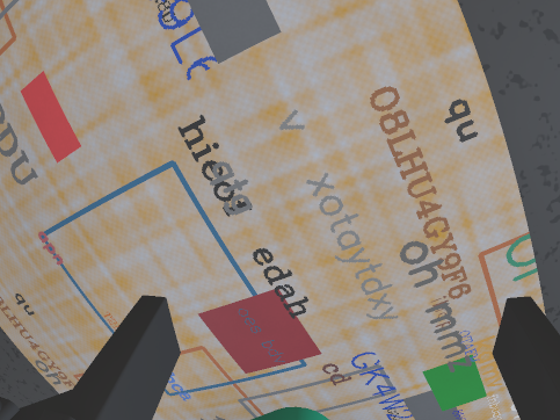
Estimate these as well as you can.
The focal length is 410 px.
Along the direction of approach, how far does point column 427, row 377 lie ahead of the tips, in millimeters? 41
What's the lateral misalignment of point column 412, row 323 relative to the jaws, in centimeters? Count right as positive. 2.6
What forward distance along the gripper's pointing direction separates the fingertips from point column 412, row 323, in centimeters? 4.0
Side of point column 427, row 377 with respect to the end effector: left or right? right
